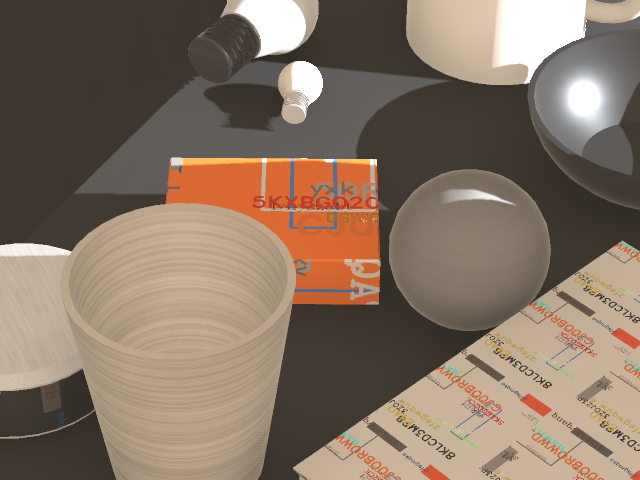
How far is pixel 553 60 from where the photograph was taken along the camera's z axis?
0.857 meters

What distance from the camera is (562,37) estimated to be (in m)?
0.901

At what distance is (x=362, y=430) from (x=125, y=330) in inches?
3.87

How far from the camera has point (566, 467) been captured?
67.4 cm

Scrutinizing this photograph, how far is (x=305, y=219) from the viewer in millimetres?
786

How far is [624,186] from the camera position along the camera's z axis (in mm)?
794

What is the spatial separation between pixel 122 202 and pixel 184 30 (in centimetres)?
79.5

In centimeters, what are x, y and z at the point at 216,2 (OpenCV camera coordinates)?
(-9.3, -21.3, 164.9)

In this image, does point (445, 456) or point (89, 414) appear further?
point (89, 414)

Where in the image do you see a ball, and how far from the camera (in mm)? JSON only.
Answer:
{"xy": [469, 249], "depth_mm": 727}

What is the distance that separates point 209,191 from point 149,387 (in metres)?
0.181

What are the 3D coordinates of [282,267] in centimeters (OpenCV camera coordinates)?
(-1.4, 1.0, 66.5)

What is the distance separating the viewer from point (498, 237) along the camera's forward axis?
728 mm

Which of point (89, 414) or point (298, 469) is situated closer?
point (298, 469)

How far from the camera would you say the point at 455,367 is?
71.4 cm

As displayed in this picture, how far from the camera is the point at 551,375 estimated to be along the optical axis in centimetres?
71.1

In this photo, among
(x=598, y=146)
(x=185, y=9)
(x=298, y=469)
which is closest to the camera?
(x=298, y=469)

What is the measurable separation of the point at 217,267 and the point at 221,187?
11.3 centimetres
